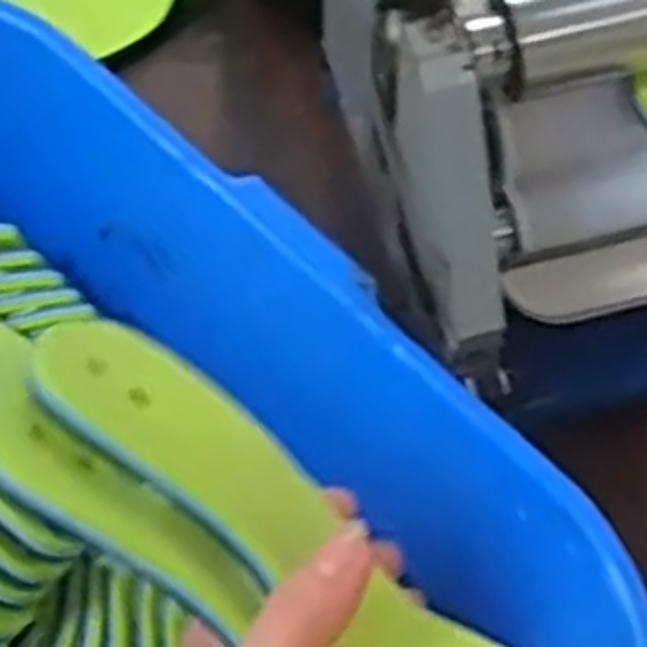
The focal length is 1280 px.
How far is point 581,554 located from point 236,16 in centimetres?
41.6

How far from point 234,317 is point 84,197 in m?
0.093

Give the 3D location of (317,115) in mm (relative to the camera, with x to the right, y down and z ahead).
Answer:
(-4, -126, 776)

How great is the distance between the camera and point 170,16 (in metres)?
0.772

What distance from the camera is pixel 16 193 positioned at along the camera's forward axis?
0.611m

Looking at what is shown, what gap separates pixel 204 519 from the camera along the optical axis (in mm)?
376

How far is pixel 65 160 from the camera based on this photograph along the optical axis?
23.37 inches

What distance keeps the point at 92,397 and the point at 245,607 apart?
0.256 ft

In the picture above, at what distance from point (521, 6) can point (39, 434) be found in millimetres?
273

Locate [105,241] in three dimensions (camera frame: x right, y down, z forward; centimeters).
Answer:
(-10.4, -3.9, 60.6)

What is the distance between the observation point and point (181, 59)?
0.775 metres

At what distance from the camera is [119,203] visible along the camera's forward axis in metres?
0.592

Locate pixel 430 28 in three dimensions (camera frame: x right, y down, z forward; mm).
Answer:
(39, -108, 471)

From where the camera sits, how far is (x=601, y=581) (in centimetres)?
49.9

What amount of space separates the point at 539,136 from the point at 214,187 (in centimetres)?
14.8

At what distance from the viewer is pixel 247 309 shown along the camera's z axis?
578 millimetres

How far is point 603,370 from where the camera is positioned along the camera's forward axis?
612mm

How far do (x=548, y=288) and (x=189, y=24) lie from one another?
0.310m
